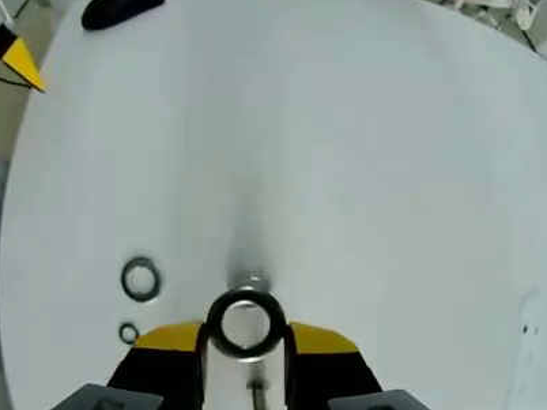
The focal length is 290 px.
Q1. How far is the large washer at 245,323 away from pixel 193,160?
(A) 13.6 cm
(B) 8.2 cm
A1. A

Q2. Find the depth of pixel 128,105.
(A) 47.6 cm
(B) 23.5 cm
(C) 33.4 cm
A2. B

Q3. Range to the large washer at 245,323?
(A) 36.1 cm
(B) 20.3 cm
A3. B

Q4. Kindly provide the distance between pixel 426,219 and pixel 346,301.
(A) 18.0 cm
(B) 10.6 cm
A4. B

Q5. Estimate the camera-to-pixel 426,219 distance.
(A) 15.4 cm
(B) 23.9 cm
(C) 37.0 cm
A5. B

